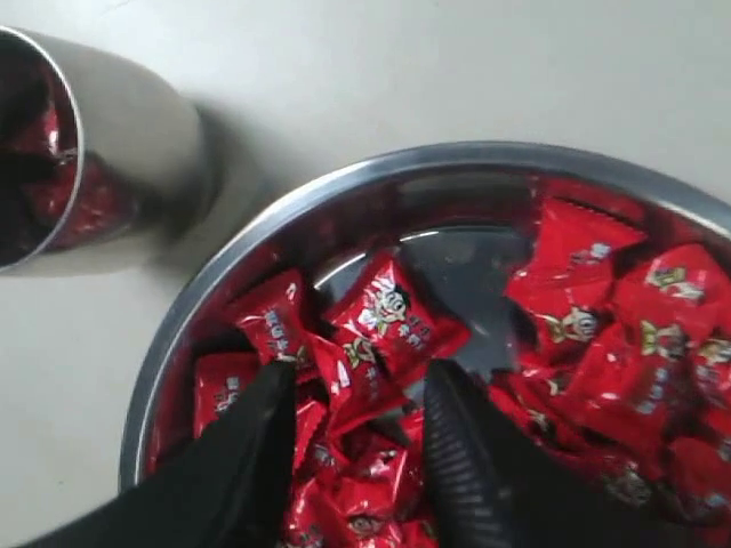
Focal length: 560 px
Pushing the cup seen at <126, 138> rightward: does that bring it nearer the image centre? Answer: yes
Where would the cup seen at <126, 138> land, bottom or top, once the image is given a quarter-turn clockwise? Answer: top
